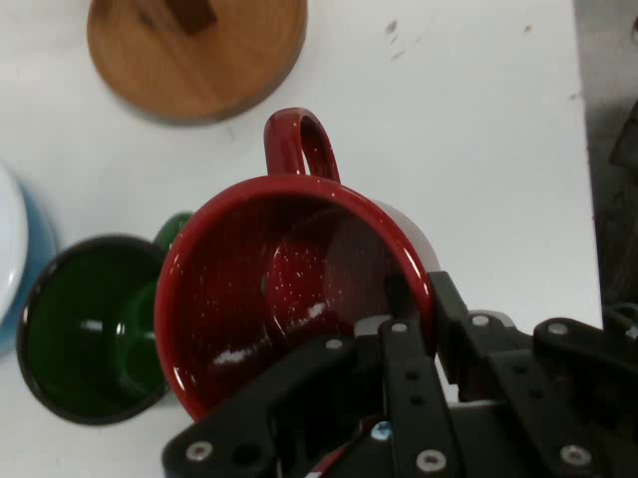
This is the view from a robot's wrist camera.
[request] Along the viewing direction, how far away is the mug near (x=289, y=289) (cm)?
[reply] 25.5
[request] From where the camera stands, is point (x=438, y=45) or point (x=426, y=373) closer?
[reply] point (x=426, y=373)
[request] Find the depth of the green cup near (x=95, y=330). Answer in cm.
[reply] 32.9
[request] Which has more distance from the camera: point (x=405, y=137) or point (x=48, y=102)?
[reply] point (x=48, y=102)
